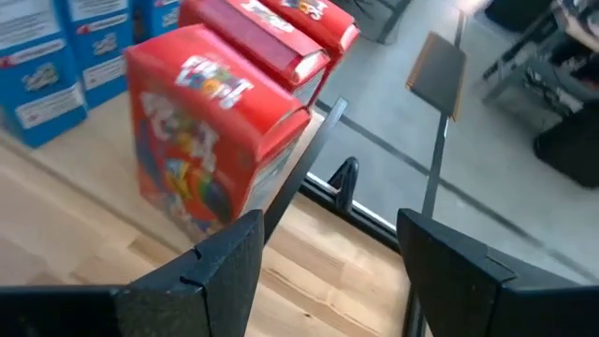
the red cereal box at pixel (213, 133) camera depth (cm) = 12.4
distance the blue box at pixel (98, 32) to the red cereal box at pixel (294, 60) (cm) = 13.9
